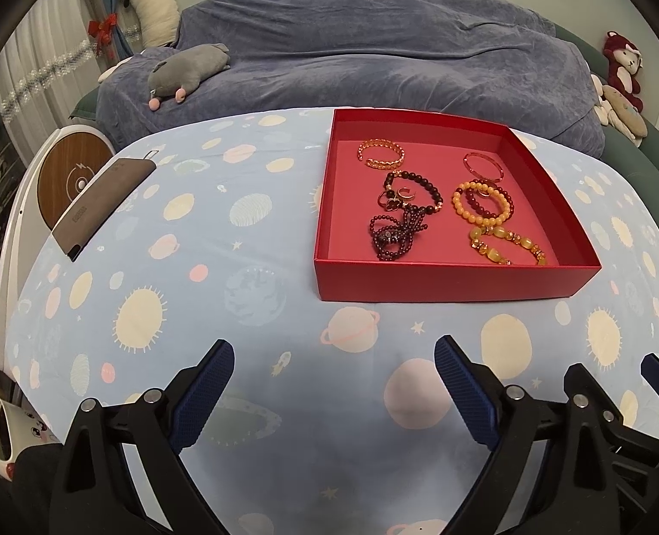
Please identify which of pixel 124,191 and pixel 376,447 is nearest the camera. Use a full sentence. Answer: Weighing pixel 124,191 against pixel 376,447 for camera distance, the nearer is pixel 376,447.
Please tell me the depth of pixel 407,134 as seen from the camera. Use a full sentence. Answer: In camera coordinates, pixel 407,134 has a depth of 30.4 cm.
Estimate the camera's range to pixel 424,61. Use a full sentence. Answer: The z-distance from the camera to pixel 424,61 is 77.4 cm.
which one closer to camera, pixel 511,93 or pixel 227,204? Use a full sentence. Answer: Of pixel 227,204 and pixel 511,93, the one nearer the lens is pixel 227,204.
Measure the straight-line distance from pixel 511,93 to pixel 124,191. Use a full sentence. Answer: The estimated distance from pixel 124,191 to pixel 511,93 is 114.2 cm.
Range to pixel 190,215? Use a full sentence. Answer: Along the camera's viewing axis, pixel 190,215 is 26.4 cm out.
I'm wondering how far pixel 424,61 is from pixel 190,215. Use a full sentence. Answer: The Euclidean distance from pixel 190,215 to pixel 424,61 measures 107.1 cm.
